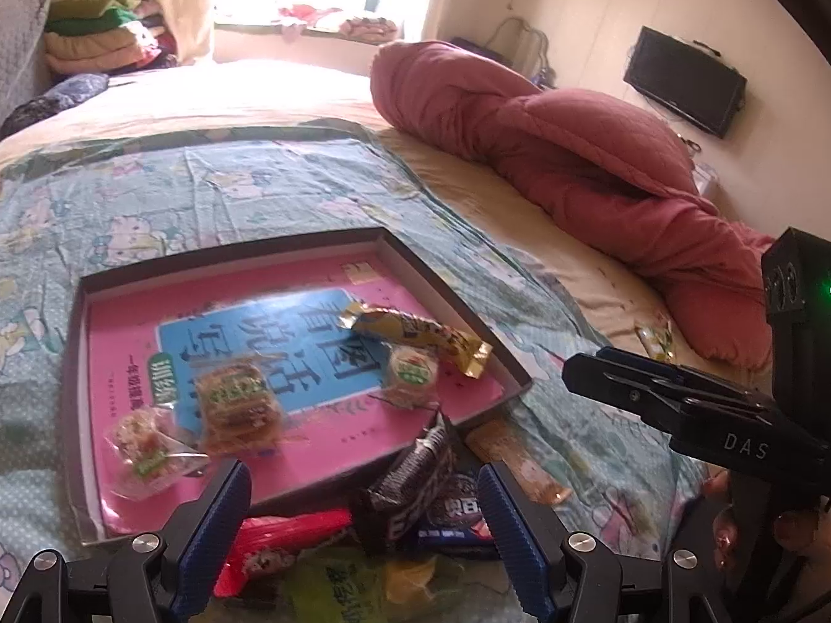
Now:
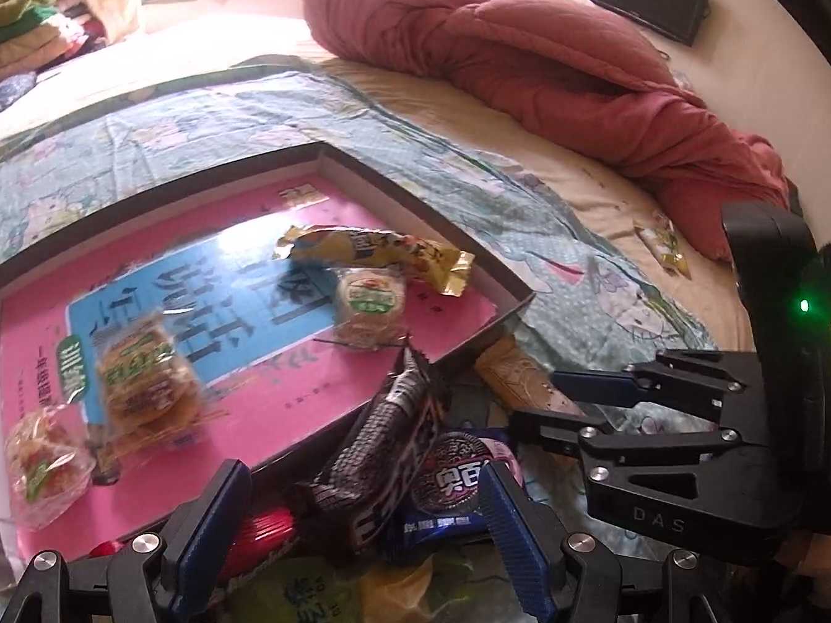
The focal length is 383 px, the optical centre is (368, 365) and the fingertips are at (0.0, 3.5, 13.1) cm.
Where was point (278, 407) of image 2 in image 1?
[337, 440]
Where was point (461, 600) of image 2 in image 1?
[454, 591]
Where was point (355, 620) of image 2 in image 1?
[377, 595]
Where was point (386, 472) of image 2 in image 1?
[417, 491]
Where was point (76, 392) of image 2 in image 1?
[170, 401]
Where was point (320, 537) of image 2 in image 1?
[362, 532]
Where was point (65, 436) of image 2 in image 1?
[169, 433]
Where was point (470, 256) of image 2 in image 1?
[489, 347]
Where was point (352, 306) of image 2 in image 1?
[399, 375]
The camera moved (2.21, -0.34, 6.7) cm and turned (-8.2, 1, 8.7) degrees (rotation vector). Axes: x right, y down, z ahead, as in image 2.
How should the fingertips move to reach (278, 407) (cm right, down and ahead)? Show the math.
Match in image 1: (337, 440)
Lens distortion: small
Without the rotation = (337, 440) rotated by (8.2, -1, -8.7) degrees = (338, 389)
Disparity in x = 338 - 278 = 60 px
Pixels from centre = 338 - 368 = -30 px
Depth = (focal length * move right - pixels from centre * move ahead) / disparity = (383 * 2.21 - (-30) * 6.7) / 60 = (846.43 - (-201)) / 60 = 1047.43 / 60 = 17.5 cm
Right of the camera = (x - centre x) * depth / focal length = (278 - 368) * 17.5 / 383 = -4.1 cm
Down from the camera = (y - centre y) * depth / focal length = (407 - 365) * 17.5 / 383 = 1.9 cm
From the fingertips = (right, down, depth) - fingertips = (-4.1, 1.9, 17.5) - (0.0, 3.5, 13.1) = (-4.1, -1.6, 4.4) cm
Between the fingers? no
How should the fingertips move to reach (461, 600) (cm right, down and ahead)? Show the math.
Match in image 1: (454, 591)
Lens distortion: large, but it has little effect on this depth
Without the rotation = (454, 591) rotated by (8.2, -1, -8.7) degrees = (468, 508)
Disparity in y = 508 - 600 = -92 px
Pixels from centre = 508 - 365 = 143 px
Depth = (focal length * move down - pixels from centre * move ahead) / disparity = (383 * (-0.34) - 143 * 6.7) / (-92) = (-130.22 - 958.1) / (-92) = -1088.32 / (-92) = 11.8 cm
Right of the camera ≈ 3.4 cm
Down from the camera ≈ 8.6 cm
From the fingertips = (right, down, depth) - fingertips = (3.4, 8.6, 11.8) - (0.0, 3.5, 13.1) = (3.4, 5.1, -1.3) cm
Between the fingers? no
